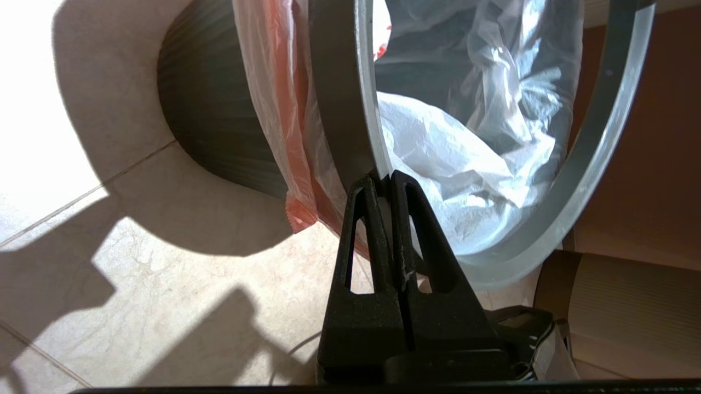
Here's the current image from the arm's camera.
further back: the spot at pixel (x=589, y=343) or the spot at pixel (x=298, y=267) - The spot at pixel (x=589, y=343)
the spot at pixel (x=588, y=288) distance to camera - 108.7 cm
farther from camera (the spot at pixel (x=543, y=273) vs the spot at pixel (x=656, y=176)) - The spot at pixel (x=543, y=273)
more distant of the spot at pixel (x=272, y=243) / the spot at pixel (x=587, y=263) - The spot at pixel (x=587, y=263)
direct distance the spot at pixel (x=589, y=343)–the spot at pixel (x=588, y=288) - 16.3 cm
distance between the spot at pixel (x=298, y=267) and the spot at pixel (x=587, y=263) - 106.1 cm
